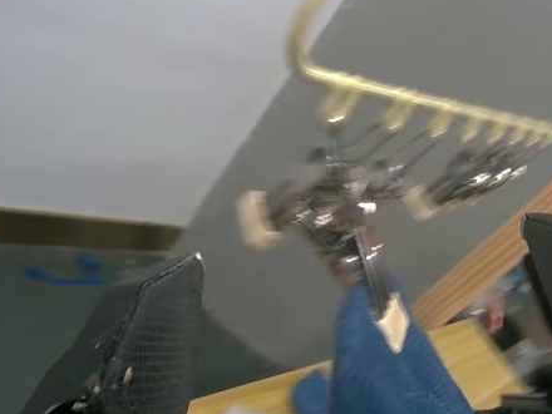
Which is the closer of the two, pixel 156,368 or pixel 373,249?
Pixel 156,368
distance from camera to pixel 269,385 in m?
0.384 metres
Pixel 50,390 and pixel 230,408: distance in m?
0.308 metres
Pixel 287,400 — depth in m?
0.376 metres
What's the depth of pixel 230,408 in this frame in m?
0.350 metres
